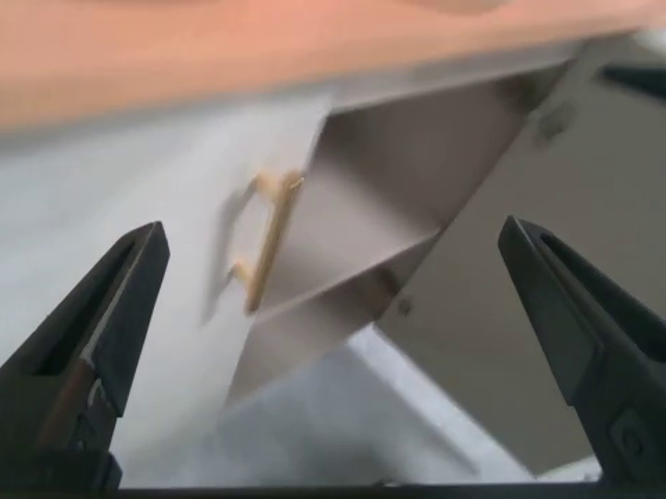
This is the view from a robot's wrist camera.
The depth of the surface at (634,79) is 0.346 m.
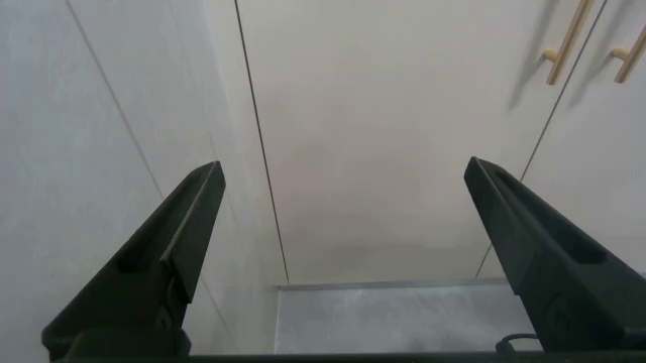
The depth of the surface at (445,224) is 0.610 m.
